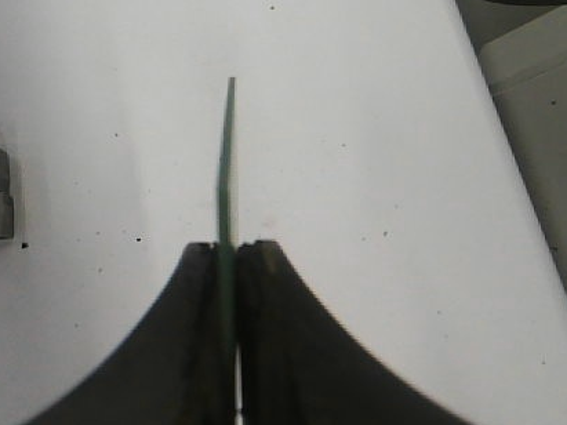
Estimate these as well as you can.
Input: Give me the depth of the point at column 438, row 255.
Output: 291 millimeters or so.
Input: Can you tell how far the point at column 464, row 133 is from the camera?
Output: Approximately 301 millimeters.
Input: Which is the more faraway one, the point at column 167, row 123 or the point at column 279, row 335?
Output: The point at column 167, row 123 sits farther back.
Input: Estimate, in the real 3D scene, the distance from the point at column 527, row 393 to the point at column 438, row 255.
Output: Around 61 millimeters.
